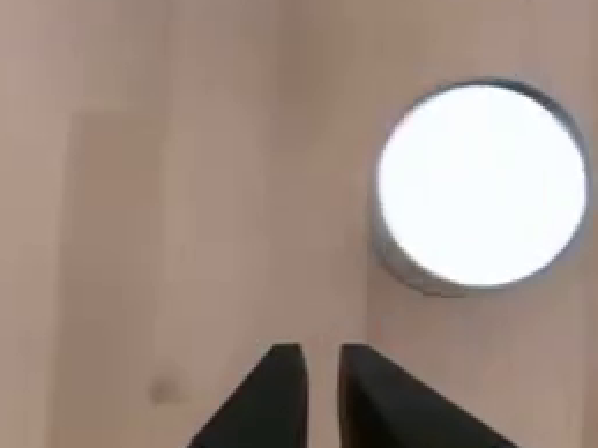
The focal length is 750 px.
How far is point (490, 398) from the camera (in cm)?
32.0
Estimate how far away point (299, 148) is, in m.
0.337
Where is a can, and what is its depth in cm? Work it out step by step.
Pixel: (483, 183)
Opposite edges: (372, 187), (589, 187)
Apparent span = 589 - 372 = 217 px
Real span: about 6.6 cm
Depth = focal length * real span / apparent span = 750 * 6.6 / 217 = 22.8 cm
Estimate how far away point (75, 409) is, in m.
0.342
